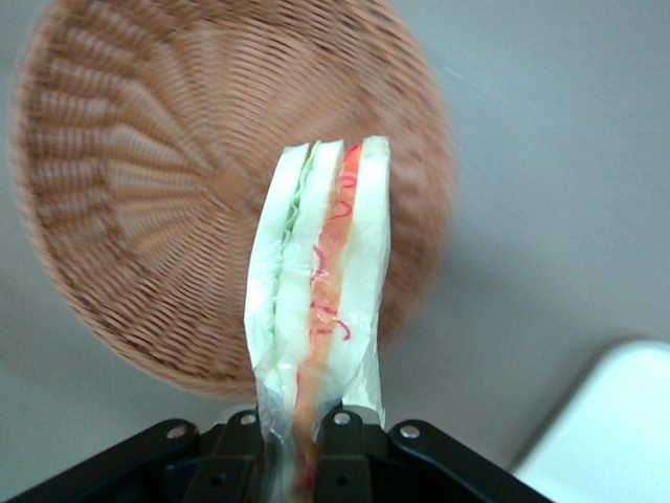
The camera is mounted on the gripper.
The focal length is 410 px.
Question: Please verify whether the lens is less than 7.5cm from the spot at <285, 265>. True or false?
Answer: False

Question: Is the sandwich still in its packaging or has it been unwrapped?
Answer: Still wrapped in clear film

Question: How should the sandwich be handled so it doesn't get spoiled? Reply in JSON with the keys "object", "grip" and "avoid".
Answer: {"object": "sandwich", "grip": "gentle", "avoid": "squeezing hard enough to crush the bread and filling"}

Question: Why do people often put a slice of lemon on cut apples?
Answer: Lemon juice slows the browning of the cut apple.

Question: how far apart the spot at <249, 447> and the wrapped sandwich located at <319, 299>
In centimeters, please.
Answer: 5.0cm

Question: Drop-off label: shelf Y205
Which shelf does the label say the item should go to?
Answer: The label says it should go to shelf Y205.

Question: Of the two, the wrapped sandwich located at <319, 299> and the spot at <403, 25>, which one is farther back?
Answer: The spot at <403, 25>

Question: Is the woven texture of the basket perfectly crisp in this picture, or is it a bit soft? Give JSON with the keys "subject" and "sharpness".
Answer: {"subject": "basket weave", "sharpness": "slightly blurry"}

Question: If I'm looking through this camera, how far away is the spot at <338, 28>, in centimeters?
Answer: 23.8cm

